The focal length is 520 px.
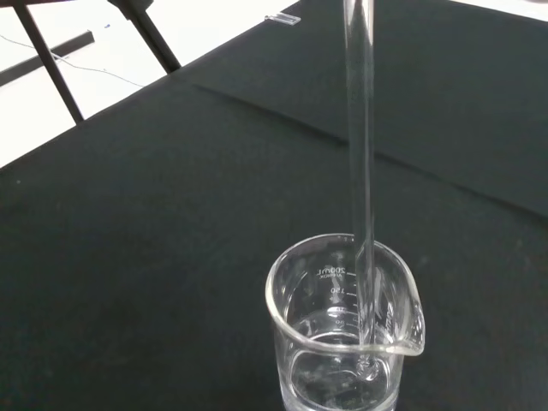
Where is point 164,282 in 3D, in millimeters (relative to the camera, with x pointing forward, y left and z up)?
(365, 78, -54)

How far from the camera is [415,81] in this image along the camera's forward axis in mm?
541

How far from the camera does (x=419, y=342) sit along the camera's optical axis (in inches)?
8.61

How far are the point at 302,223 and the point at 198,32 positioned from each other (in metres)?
1.994

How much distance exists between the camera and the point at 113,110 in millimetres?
537

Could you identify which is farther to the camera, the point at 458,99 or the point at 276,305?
the point at 458,99

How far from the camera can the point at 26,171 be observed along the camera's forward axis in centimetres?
47.1

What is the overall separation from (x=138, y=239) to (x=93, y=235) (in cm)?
3.6

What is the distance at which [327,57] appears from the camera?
59.1cm

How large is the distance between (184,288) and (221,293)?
26 millimetres

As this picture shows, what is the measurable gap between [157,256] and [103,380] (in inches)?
3.87

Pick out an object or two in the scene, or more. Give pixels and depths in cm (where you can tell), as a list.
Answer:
- beaker (342, 338)
- rod (360, 171): 43.5 cm

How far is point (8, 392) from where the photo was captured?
0.312 m

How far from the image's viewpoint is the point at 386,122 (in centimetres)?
49.0

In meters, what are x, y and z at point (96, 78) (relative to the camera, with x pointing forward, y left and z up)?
(1.923, 0.657, 0.468)

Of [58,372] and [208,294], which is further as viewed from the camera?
[208,294]

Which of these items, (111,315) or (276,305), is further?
(111,315)

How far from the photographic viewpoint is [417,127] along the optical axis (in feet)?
1.579
